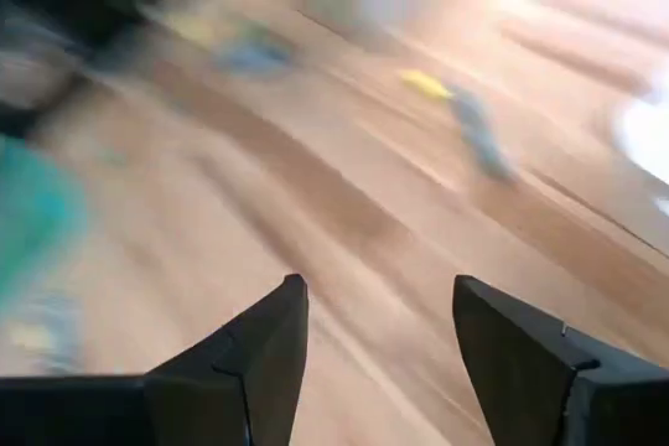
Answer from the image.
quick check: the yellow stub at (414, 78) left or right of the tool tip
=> Right
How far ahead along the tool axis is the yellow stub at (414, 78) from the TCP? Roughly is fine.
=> 11 inches
